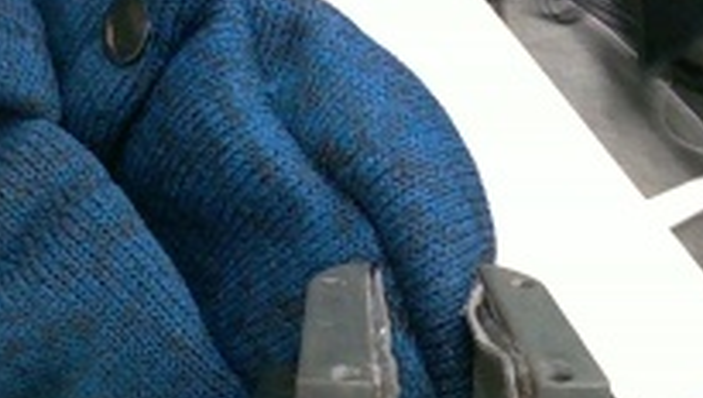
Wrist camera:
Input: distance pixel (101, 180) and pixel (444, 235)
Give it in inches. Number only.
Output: 1.7
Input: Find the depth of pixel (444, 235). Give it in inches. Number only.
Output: 3.7
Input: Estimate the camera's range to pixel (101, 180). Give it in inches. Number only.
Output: 3.6
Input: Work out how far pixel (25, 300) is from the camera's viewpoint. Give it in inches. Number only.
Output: 3.6
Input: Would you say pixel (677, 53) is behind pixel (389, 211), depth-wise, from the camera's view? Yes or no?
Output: yes
